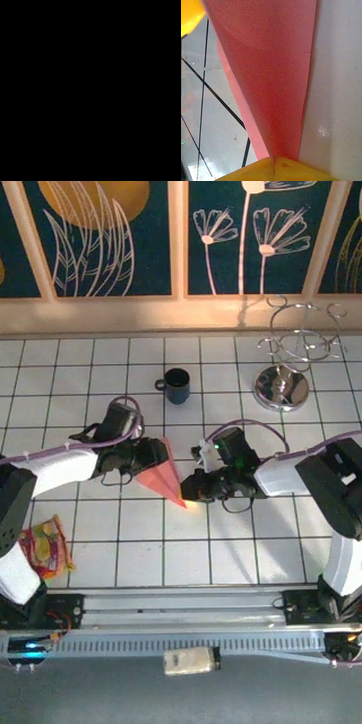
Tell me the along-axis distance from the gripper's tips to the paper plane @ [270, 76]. 1.9 cm
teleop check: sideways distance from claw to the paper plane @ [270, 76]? Left by 0.2 cm
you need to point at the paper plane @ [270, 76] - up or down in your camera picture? Up
